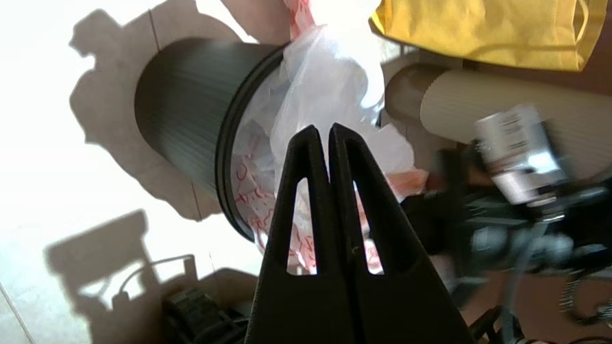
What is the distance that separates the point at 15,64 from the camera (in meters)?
0.508

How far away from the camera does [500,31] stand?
76.1cm

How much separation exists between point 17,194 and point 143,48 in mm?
256

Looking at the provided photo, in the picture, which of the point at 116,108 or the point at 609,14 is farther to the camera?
the point at 609,14

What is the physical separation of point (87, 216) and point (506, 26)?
729 millimetres

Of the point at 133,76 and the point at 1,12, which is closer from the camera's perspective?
the point at 1,12

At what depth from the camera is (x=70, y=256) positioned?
633mm

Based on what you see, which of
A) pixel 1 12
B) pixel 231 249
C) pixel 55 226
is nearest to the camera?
pixel 1 12

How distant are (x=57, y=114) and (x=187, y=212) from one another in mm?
271

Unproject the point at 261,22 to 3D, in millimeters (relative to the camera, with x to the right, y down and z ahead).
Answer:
(-76, -253, 739)

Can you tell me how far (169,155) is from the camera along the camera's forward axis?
579mm

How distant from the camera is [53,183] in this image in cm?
58.5

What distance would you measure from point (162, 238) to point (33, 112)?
289 millimetres

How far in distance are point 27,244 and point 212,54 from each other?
1.195ft

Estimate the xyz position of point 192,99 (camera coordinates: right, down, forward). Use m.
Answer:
(-0.129, -0.082, 0.492)

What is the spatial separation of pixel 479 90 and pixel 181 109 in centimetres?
62.9

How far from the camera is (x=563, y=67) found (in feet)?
2.594

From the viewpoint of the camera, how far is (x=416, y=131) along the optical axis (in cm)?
113.9

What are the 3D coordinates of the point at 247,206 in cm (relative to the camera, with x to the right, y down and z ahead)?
(-6.3, 3.7, 47.7)

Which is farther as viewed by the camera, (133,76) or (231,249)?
(231,249)

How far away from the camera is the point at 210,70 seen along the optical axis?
1.609 feet

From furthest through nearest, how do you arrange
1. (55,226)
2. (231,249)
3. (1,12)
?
1. (231,249)
2. (55,226)
3. (1,12)

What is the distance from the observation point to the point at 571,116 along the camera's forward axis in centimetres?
78.3
